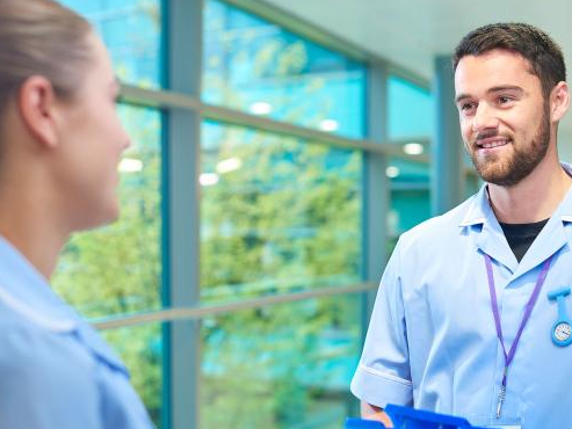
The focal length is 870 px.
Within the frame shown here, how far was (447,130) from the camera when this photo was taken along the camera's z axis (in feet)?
21.8

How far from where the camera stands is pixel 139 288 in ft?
15.3

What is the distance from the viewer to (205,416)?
533cm

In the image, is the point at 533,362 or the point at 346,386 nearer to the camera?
the point at 533,362

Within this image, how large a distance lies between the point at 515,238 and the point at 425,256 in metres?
0.19

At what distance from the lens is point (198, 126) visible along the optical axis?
4.84 meters

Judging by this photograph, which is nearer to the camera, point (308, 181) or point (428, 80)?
point (308, 181)

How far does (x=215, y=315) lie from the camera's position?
5264 millimetres

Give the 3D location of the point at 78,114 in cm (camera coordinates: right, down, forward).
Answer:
(-20, -10, 84)

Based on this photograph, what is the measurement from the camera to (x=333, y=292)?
6516mm

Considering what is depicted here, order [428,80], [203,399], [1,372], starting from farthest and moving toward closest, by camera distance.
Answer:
[428,80]
[203,399]
[1,372]

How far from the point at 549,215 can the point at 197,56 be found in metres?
3.35

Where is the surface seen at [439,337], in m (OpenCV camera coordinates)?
(0.30, 0.25, 1.71)

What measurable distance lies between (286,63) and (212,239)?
5.00 feet

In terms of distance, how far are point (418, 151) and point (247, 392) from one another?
3130 millimetres

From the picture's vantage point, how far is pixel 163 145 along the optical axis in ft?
15.8

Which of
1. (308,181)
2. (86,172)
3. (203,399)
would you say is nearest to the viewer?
(86,172)

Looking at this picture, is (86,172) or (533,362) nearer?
(86,172)

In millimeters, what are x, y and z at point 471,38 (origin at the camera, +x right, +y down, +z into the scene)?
(369, -349, 1715)

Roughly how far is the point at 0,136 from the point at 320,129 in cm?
567

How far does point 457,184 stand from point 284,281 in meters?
1.66

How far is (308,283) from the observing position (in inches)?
251

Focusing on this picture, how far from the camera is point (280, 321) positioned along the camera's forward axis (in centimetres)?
599
